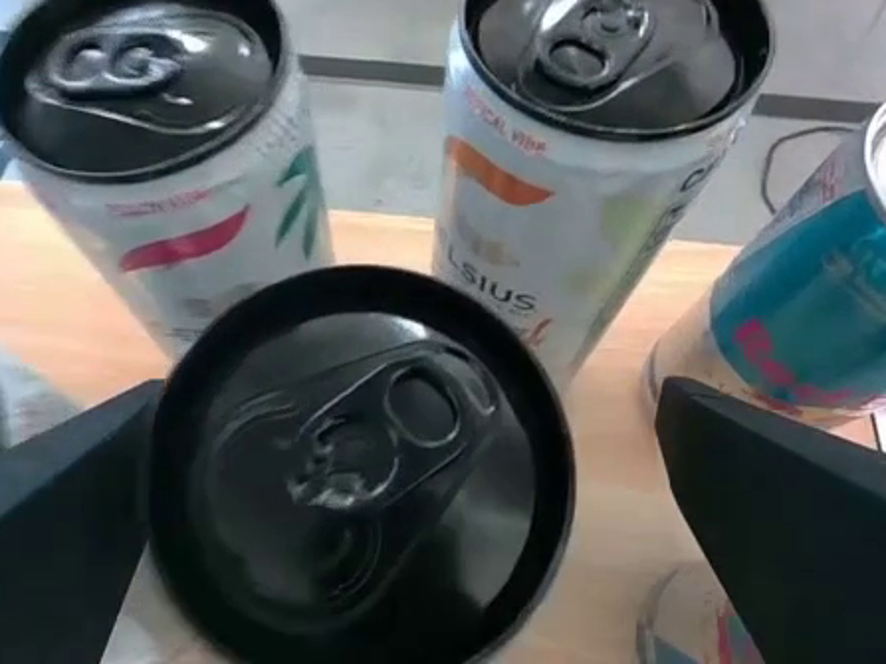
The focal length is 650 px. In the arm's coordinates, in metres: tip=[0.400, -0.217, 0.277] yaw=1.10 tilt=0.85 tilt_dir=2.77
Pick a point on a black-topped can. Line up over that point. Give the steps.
Black-topped can: at (361, 454)
Spot straight below the gripper: (430, 416)
Offset right in the image ~ -0.009 m
Offset up in the image ~ -0.010 m
Image right, in the arm's axes = (cos(yaw), sin(yaw)) = (cos(1.10), sin(1.10)) = (0.454, 0.891)
Image up, in the arm's axes = (-sin(yaw), cos(yaw)) = (-0.891, 0.454)
Move = offset right * image right + offset up * image up = -0.009 * (0.454, 0.891) + (-0.010) * (-0.891, 0.454) = (0.005, -0.013) m
New position = tip + move = (0.400, -0.217) + (0.005, -0.013) = (0.405, -0.230) m
Length of the move = sqrt(0.005**2 + (-0.013)**2) = 0.014 m
Lined up before moving (within 0.02 m)? 0.014 < 0.02, so yes
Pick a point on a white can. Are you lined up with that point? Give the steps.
White can: at (141, 129)
Spot straight below the gripper: (430, 416)
Offset right in the image ~ -0.045 m
Offset up in the image ~ 0.042 m
Image right, in the arm's axes = (cos(yaw), sin(yaw)) = (cos(1.10), sin(1.10)) = (0.454, 0.891)
Image up, in the arm's axes = (-sin(yaw), cos(yaw)) = (-0.891, 0.454)
Move = offset right * image right + offset up * image up = -0.045 * (0.454, 0.891) + 0.042 * (-0.891, 0.454) = (-0.058, -0.021) m
New position = tip + move = (0.400, -0.217) + (-0.058, -0.021) = (0.342, -0.238) m
Length of the move = sqrt((-0.058)**2 + (-0.021)**2) = 0.062 m
Lined up (within 0.02 m)? 0.062 >= 0.02, so no
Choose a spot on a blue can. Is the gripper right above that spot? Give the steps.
Blue can: at (869, 248)
Spot straight below the gripper: (430, 416)
Offset right in the image ~ 0.085 m
Offset up in the image ~ 0.032 m
Image right, in the arm's axes = (cos(yaw), sin(yaw)) = (cos(1.10), sin(1.10)) = (0.454, 0.891)
Image up, in the arm's axes = (-sin(yaw), cos(yaw)) = (-0.891, 0.454)
Move = offset right * image right + offset up * image up = 0.085 * (0.454, 0.891) + 0.032 * (-0.891, 0.454) = (0.010, 0.090) m
New position = tip + move = (0.400, -0.217) + (0.010, 0.090) = (0.410, -0.127) m
Length of the move = sqrt(0.010**2 + 0.090**2) = 0.091 m
Lined up (within 0.02 m)? 0.091 >= 0.02, so no
